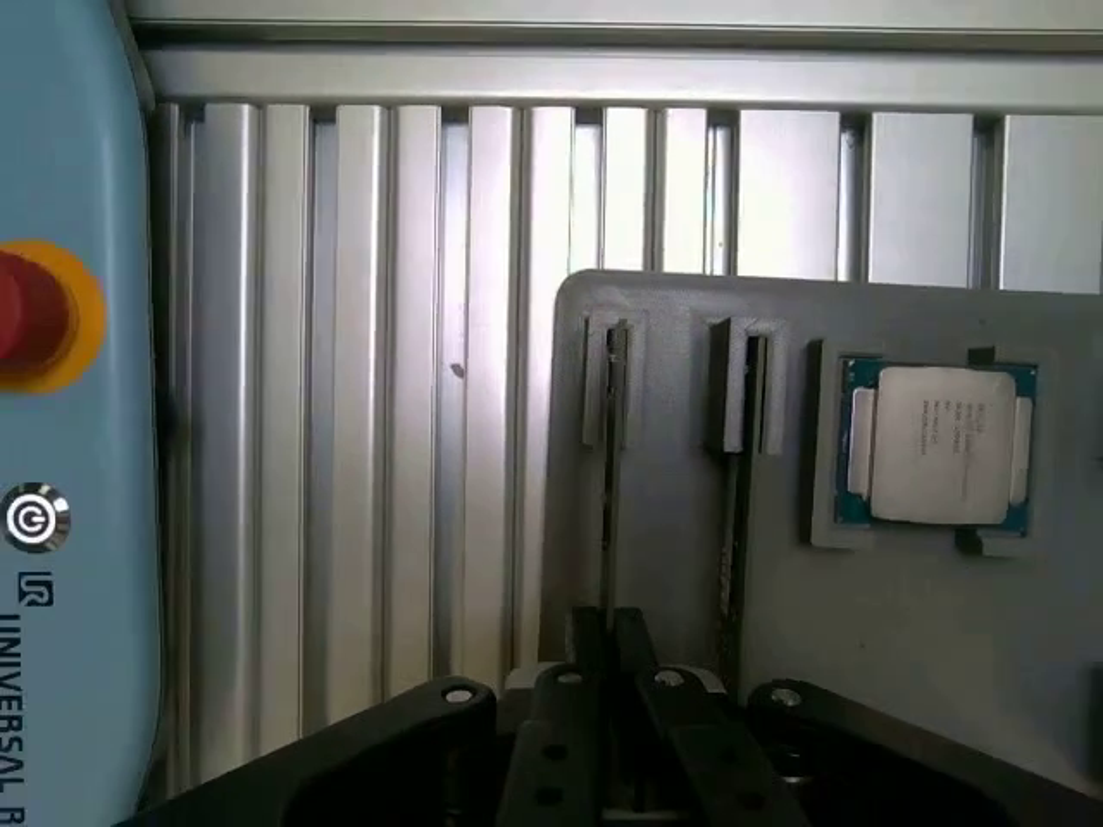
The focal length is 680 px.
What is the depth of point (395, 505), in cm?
20.6
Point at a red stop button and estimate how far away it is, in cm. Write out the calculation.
Pixel: (37, 314)
Edge pixels: (36, 264), (36, 373)
Span in pixels = 373 - 264 = 109 px
Physical span ≈ 2.5 cm
Distance from the camera = focal length * physical span / span in pixels = 680 * 2.5 / 109 = 15.6 cm
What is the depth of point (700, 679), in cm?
10.9
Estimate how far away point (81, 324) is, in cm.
16.2
